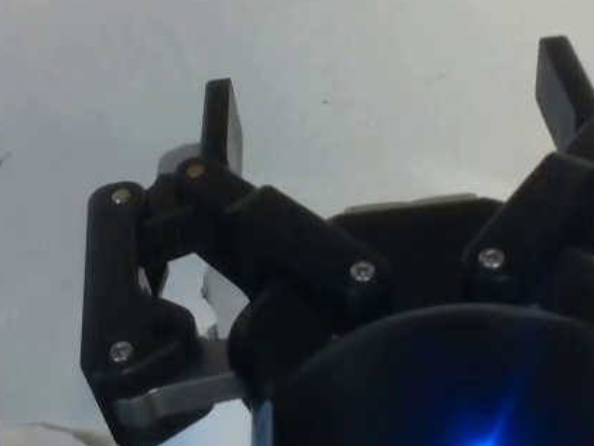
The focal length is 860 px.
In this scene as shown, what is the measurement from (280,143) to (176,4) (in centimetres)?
12.3

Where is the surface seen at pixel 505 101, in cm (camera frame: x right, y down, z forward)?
(13.9, -8.1, 57.6)

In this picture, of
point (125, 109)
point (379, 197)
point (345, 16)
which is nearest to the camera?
point (345, 16)

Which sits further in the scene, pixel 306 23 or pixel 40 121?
pixel 40 121

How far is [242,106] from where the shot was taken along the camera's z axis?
22.48 inches

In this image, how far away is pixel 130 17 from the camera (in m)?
0.526

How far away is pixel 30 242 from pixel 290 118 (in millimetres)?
223

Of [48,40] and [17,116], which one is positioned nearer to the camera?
[48,40]

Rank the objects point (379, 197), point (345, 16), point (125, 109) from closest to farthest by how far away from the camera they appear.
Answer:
point (345, 16) → point (125, 109) → point (379, 197)

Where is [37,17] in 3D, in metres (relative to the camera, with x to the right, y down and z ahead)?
(-0.159, -0.126, 0.524)

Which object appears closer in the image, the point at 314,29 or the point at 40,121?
the point at 314,29

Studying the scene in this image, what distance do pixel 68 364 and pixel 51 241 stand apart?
0.142 metres

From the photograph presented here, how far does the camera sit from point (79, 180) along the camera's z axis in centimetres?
60.7

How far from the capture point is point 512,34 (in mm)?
543

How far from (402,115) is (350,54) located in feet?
0.199

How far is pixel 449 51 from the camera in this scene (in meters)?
0.550

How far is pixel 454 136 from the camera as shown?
0.594 meters

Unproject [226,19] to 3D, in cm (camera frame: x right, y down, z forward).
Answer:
(-4.3, -12.6, 52.9)

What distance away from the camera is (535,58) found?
1.822 ft

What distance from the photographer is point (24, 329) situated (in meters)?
0.705

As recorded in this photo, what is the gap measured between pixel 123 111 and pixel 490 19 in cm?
24.4

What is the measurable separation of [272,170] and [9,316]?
257 millimetres

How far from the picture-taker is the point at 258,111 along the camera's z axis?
57.4 cm
